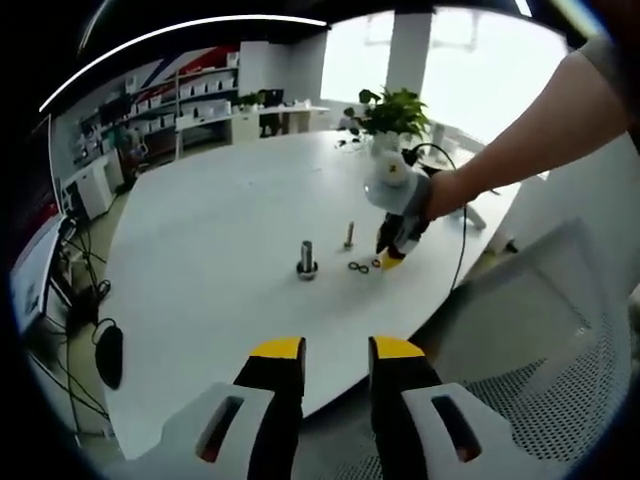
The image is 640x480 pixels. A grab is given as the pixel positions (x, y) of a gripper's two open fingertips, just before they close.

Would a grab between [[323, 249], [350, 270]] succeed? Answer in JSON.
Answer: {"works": false, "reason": "misses"}

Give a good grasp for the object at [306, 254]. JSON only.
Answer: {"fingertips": [[293, 266], [321, 253]]}

